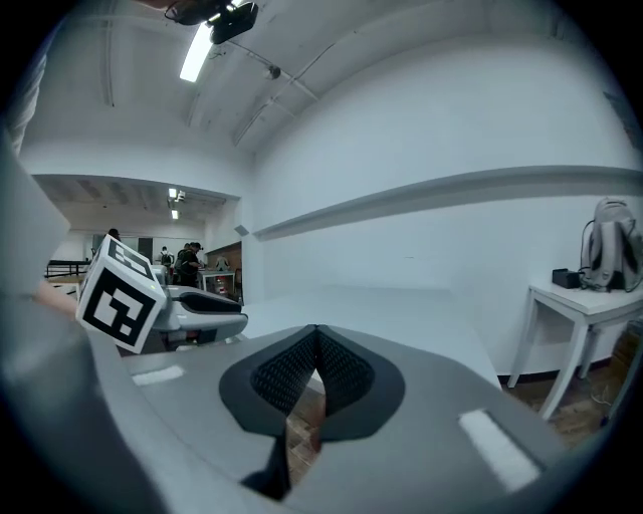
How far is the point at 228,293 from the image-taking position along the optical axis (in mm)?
2869

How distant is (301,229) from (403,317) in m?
1.39

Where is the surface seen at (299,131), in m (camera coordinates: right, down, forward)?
(-0.263, -1.492, 1.543)

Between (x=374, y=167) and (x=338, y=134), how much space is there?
56.5 cm

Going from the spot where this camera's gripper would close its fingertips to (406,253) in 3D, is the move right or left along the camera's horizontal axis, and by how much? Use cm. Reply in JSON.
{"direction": "right", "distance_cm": 61.0}

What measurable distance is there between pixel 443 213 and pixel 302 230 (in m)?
1.32

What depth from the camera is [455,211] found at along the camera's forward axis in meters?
0.78

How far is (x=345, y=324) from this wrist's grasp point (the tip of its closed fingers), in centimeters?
44.9

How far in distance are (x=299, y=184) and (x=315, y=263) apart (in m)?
0.85

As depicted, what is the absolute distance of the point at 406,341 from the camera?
0.35m

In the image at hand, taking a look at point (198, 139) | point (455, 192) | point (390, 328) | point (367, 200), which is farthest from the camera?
point (198, 139)

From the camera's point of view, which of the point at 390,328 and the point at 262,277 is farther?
the point at 262,277

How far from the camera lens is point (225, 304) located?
0.586 feet

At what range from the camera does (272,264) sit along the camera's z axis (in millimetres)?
2076

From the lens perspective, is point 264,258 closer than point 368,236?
No

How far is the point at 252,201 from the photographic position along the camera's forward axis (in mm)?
2239

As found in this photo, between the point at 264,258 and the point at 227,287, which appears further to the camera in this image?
the point at 227,287

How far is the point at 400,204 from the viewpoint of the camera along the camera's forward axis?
102.3 centimetres

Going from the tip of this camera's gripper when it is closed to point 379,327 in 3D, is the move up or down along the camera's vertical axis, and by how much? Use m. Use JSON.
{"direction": "down", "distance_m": 0.191}

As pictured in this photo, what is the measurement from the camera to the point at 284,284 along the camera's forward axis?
6.227 feet

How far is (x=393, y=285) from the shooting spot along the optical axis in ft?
3.46

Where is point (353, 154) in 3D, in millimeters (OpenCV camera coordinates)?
(259, -824, 1111)

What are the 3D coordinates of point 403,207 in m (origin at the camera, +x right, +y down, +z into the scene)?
(0.597, -0.342, 1.011)

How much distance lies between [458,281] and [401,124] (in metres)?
1.16

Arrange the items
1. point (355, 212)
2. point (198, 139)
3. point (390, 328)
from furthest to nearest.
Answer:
point (198, 139)
point (355, 212)
point (390, 328)

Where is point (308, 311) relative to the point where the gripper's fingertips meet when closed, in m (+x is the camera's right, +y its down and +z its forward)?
(-0.050, 0.206, 0.549)

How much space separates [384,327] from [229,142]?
311.6cm
